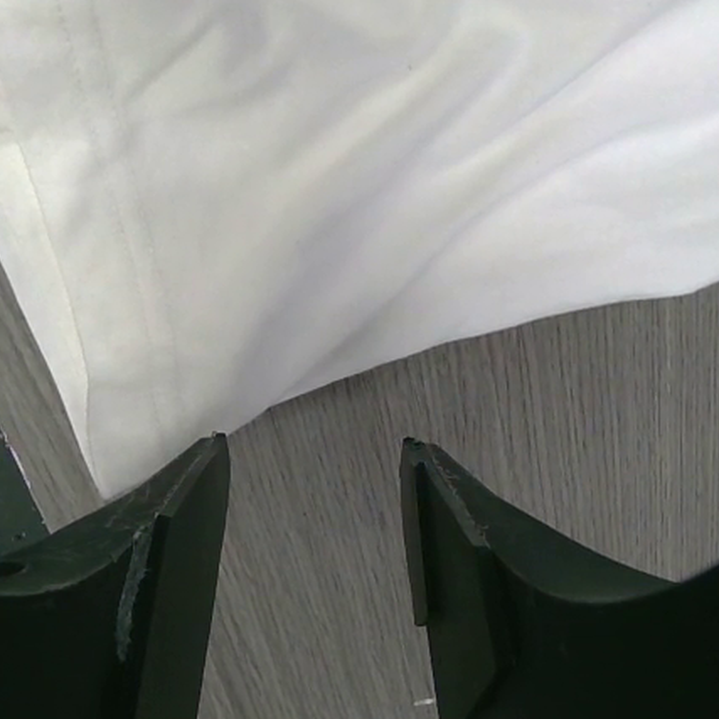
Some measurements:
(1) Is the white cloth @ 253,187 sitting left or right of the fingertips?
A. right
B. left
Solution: B. left
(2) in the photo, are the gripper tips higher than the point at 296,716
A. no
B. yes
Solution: B. yes
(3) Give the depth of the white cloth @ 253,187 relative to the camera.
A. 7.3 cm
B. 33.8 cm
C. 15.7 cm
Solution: C. 15.7 cm
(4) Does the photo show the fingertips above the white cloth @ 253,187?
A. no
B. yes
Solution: A. no
